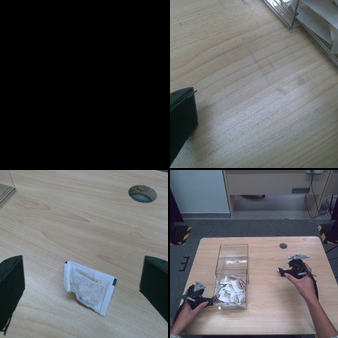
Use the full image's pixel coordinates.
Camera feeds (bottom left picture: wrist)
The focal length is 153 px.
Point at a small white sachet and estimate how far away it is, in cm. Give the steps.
Location: (89, 287)
Opposite edges: (64, 279), (111, 297)
Apparent size = sqrt((111 - 64)**2 + (297 - 279)**2) = 50 px
True size ~ 5.7 cm
Distance from the camera = focal length * true size / apparent size = 153 * 5.7 / 50 = 17.4 cm
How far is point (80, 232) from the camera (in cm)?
23.1
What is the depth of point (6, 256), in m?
0.214
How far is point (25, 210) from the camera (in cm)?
26.1
